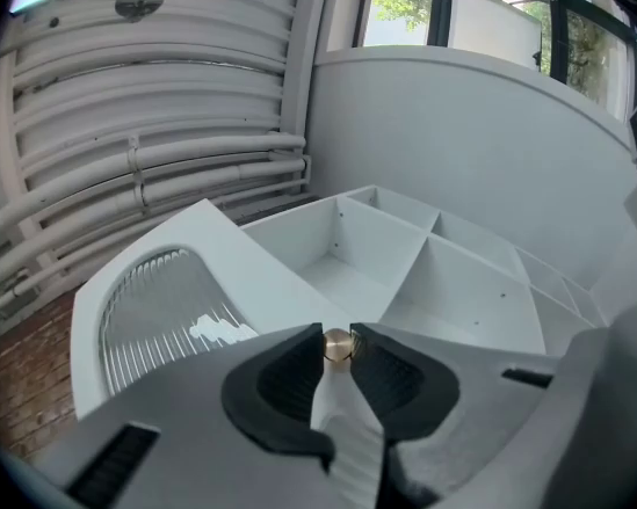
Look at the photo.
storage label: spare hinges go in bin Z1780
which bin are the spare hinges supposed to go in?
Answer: they go in bin Z1780.
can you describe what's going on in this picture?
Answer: a gripper is holding a small pale piece with a shiny brass-coloured round top. behind it there's a white unit with open compartments and a ribbed grey panel set into a white surface. white pipes run along the wall on the left, and there are windows at the top right.
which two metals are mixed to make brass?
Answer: copper and zinc
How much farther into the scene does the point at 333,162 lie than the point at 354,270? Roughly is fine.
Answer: Roughly 53 centimeters farther from the camera.
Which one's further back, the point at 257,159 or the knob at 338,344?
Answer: The point at 257,159 is the farther one.
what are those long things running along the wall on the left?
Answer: they're white pipes.
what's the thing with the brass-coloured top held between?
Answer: two black gripper fingers
